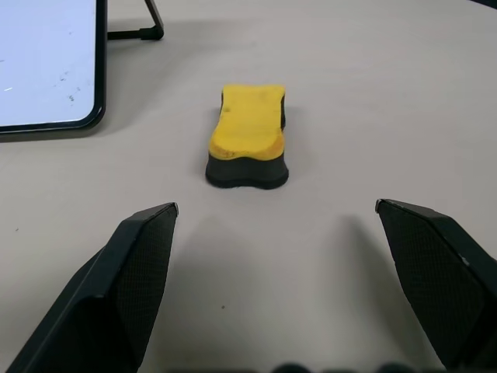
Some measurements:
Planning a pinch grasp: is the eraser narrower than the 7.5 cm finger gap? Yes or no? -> yes
